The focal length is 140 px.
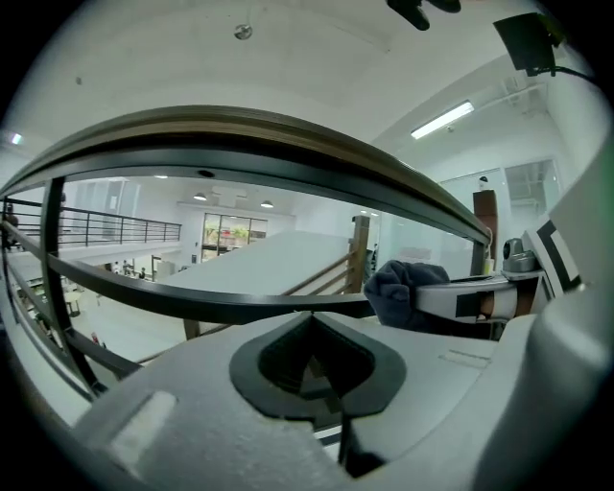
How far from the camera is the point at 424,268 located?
0.457 feet

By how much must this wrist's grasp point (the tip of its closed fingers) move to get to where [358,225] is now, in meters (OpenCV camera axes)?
(0.620, -0.252, 1.675)

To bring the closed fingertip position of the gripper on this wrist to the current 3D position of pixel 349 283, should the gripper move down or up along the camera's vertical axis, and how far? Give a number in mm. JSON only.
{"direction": "down", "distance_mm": 492}

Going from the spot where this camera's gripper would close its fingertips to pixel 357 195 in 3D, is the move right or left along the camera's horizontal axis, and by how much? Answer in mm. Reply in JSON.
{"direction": "right", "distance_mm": 56}

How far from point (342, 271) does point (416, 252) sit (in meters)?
2.111

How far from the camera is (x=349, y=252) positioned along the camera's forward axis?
1.835 meters

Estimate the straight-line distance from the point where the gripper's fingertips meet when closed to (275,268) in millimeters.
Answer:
1546

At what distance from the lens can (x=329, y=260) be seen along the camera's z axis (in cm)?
175.6

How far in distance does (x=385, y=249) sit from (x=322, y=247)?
2.309 meters

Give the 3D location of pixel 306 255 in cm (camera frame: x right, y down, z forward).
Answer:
(-2.9, 16.5, 168.4)

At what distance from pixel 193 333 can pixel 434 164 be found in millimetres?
4811

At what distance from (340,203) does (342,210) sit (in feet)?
0.476

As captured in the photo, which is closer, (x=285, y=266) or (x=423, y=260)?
(x=285, y=266)

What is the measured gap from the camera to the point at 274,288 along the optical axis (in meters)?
1.578

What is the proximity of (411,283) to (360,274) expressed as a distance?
1745 mm

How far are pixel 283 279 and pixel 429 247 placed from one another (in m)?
2.837

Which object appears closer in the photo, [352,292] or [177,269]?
[352,292]

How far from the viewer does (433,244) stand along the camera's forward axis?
2.346m

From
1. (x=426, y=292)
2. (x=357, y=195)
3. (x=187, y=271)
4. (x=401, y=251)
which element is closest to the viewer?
(x=426, y=292)

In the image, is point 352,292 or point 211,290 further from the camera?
point 352,292

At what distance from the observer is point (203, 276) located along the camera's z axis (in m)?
1.381

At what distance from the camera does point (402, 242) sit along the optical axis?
10.200ft

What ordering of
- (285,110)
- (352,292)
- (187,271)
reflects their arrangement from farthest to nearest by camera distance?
1. (285,110)
2. (352,292)
3. (187,271)

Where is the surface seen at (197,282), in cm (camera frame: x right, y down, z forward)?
(-125.1, 46.0, 135.7)

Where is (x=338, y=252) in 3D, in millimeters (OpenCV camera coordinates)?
(367, 142, 1794)

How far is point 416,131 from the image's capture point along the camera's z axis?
1.735 m

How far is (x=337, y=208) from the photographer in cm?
293.2
